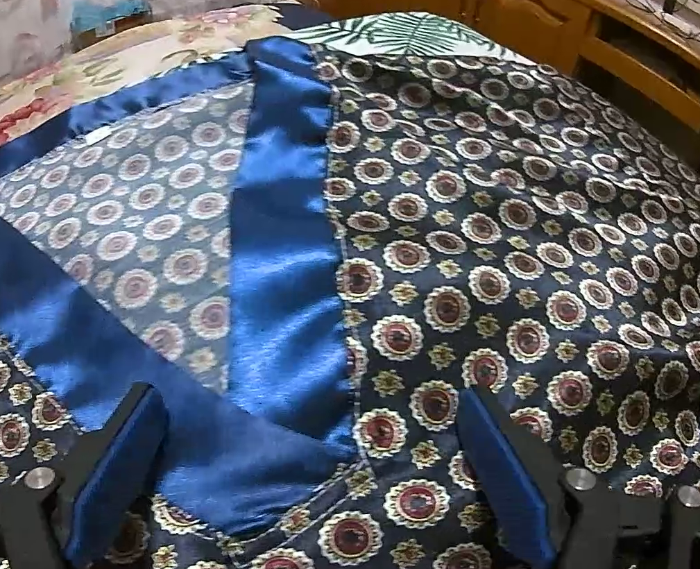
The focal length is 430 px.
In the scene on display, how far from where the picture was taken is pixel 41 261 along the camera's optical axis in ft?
0.484

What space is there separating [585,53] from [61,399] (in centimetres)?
122.5

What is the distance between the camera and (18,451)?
0.102 metres

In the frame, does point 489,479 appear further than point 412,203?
No

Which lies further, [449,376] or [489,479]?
[449,376]

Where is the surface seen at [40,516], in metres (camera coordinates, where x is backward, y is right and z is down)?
(-0.053, -0.054, 0.042)

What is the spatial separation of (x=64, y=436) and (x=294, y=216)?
0.118 meters

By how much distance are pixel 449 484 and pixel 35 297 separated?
0.164 metres

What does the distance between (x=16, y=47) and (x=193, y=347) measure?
6.066 ft

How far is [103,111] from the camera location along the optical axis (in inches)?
8.31

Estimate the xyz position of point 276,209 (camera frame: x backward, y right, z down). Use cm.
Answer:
(-16.9, -2.9, -3.0)

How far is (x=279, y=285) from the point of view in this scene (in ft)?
0.486

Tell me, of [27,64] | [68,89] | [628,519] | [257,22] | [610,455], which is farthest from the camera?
[27,64]

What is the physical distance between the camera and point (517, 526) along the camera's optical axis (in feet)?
0.239

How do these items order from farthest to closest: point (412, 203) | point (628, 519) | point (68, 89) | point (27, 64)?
point (27, 64), point (68, 89), point (412, 203), point (628, 519)

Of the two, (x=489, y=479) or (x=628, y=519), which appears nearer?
(x=628, y=519)

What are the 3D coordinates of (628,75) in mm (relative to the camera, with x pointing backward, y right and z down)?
(-811, 709, -513)

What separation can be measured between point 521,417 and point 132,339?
13.2 cm

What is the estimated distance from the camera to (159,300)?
143 mm

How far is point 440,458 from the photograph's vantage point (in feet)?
0.385

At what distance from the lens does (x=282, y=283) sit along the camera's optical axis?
149 millimetres

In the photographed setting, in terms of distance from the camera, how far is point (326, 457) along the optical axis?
11.6 centimetres

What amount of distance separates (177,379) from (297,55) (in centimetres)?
19.8
